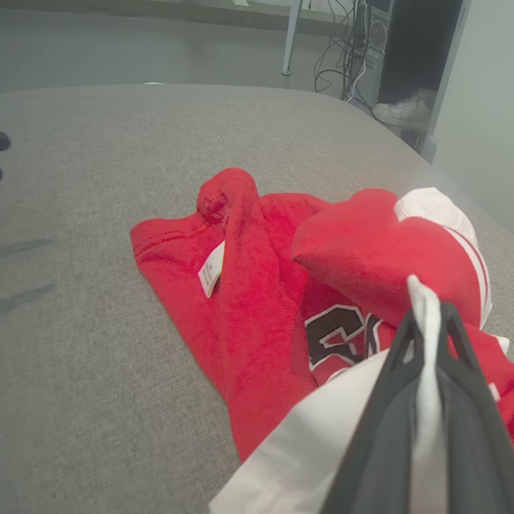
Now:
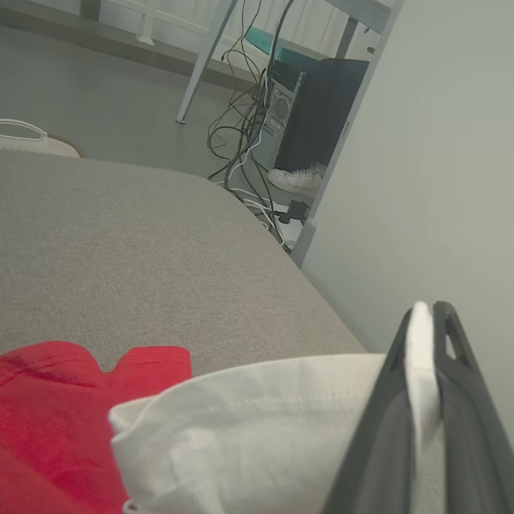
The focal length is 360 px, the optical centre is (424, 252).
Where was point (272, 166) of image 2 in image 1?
[375, 101]
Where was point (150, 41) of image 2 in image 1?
[245, 3]
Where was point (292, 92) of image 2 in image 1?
[387, 12]
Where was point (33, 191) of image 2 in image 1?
[190, 108]
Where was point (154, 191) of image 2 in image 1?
[292, 104]
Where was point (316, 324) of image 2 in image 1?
[478, 217]
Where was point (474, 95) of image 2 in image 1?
out of view
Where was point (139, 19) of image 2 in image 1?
out of view
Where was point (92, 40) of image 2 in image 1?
[196, 12]
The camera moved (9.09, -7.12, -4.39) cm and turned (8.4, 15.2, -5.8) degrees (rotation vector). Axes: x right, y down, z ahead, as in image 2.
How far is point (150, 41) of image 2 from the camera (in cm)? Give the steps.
Match in image 1: (245, 3)
Lens distortion: too large to triangulate
Estimated depth ≈ 150.2 cm
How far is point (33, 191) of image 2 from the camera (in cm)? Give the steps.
Match in image 1: (190, 108)
Lens distortion: too large to triangulate
Estimated depth ≈ 38.9 cm
